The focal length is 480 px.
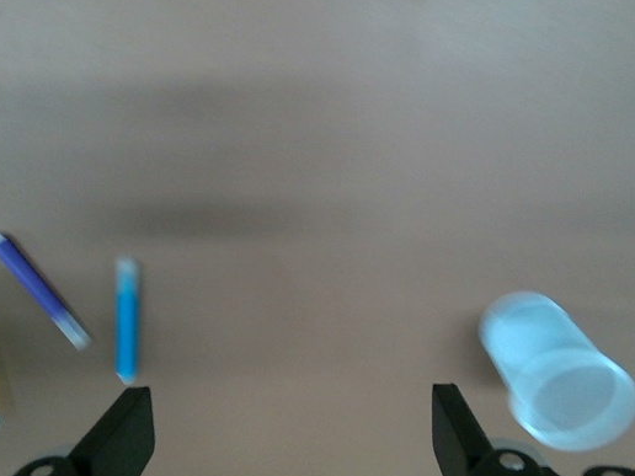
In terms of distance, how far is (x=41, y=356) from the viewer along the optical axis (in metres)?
0.504

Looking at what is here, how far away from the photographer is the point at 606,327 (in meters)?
0.466

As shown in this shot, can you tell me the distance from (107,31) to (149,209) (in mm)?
155

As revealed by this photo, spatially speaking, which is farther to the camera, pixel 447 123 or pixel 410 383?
pixel 410 383

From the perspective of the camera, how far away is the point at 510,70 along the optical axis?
38.5 centimetres

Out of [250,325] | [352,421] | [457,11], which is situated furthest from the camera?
[352,421]

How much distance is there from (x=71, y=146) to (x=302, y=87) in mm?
213

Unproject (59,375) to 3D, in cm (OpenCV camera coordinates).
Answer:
(-27.4, 14.6, 51.2)

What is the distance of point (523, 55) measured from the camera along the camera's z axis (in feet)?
1.247

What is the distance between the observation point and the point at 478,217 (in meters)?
0.431

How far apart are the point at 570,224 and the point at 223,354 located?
35.9cm

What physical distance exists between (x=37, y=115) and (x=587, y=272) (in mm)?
522

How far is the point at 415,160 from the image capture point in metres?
0.415

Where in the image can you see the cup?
(558,373)

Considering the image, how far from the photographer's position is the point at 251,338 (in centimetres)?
48.6

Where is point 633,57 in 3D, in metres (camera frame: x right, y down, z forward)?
(0.258, -0.148, 0.377)

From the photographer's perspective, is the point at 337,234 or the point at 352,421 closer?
the point at 337,234

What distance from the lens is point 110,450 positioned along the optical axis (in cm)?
12.3
